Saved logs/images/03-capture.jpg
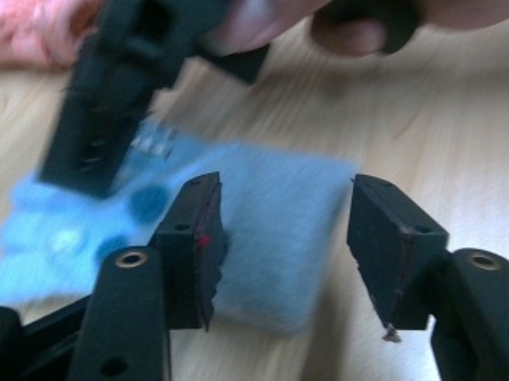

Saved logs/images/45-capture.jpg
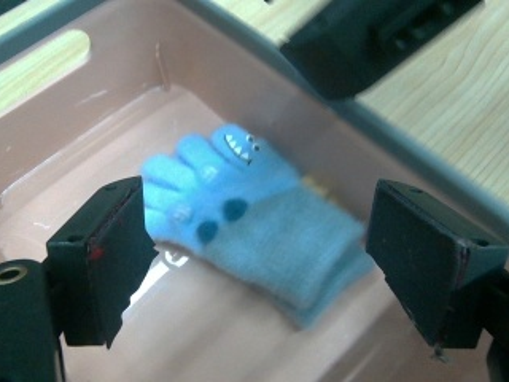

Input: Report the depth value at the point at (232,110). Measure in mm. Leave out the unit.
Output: 229
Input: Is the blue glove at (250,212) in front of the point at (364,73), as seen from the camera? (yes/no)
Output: No
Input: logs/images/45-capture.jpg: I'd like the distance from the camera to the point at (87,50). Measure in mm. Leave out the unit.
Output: 211
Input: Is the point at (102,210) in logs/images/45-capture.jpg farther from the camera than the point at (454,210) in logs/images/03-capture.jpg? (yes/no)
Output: No
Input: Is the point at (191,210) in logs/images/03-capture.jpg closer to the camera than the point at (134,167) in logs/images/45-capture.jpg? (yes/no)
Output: Yes
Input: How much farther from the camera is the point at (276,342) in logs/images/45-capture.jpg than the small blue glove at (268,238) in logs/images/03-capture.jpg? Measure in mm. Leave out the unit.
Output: 67
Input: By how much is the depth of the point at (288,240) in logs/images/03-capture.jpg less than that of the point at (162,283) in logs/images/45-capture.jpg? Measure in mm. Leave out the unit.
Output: 78
